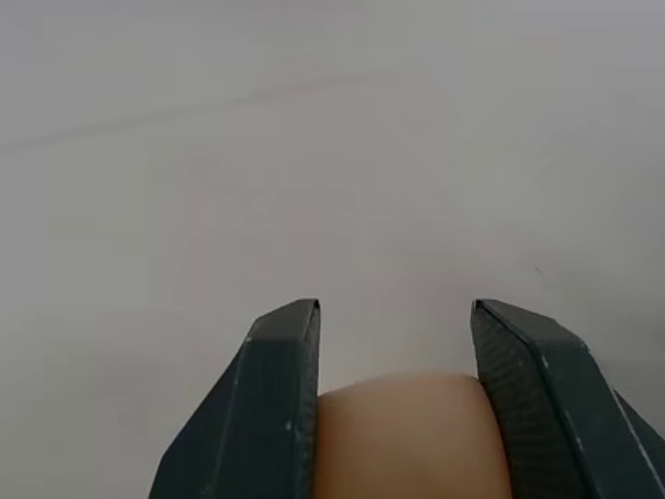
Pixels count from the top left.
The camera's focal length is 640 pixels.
Would you say the surface at (x=586, y=350) sits under 5 cm away from the camera? Return a boolean.

False

Estimate, in the real 3D scene, the distance from the surface at (x=334, y=441) to the surface at (x=283, y=394). Answer in centimeters.

1.4 cm

What's the depth of the surface at (x=334, y=441) in this frame (centimeters)?

7.9 cm

Report the depth value at the surface at (x=385, y=392). Answer in centimeters.

8.6 cm

